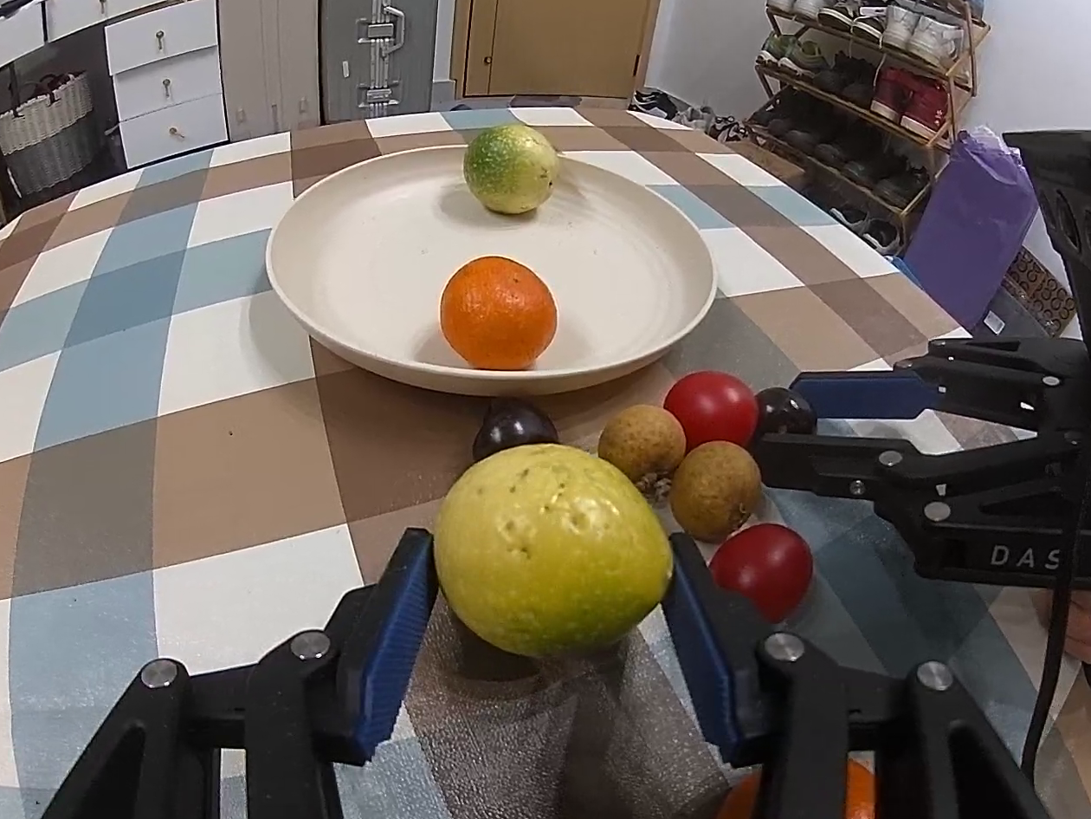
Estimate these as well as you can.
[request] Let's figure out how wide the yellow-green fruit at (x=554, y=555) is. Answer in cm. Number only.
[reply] 4.7
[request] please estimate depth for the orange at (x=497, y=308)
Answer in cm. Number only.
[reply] 16.9
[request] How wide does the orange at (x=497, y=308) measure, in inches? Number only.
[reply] 1.6
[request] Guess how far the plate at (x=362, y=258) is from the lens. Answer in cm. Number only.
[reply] 23.3
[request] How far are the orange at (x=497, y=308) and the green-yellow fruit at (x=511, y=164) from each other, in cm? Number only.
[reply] 11.6
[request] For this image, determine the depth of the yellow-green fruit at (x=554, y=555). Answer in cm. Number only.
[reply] 9.5
